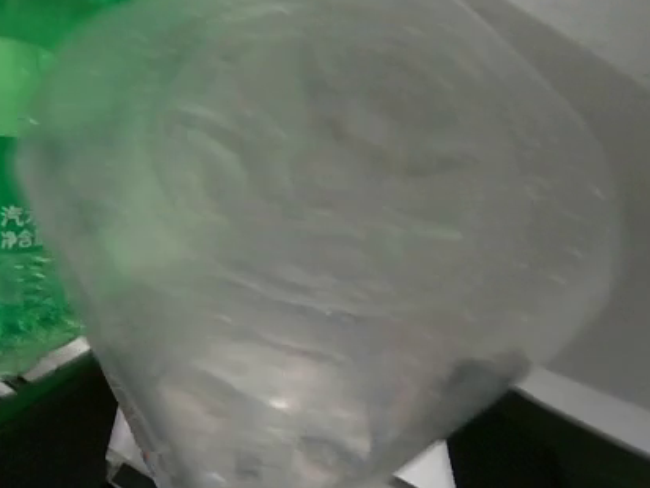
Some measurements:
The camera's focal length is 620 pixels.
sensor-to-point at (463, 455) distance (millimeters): 118
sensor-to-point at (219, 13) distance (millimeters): 99
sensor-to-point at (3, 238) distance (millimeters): 108
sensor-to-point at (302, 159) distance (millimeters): 101
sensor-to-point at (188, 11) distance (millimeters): 100
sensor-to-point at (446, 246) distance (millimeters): 106
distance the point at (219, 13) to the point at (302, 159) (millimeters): 26
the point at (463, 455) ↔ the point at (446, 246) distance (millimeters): 43
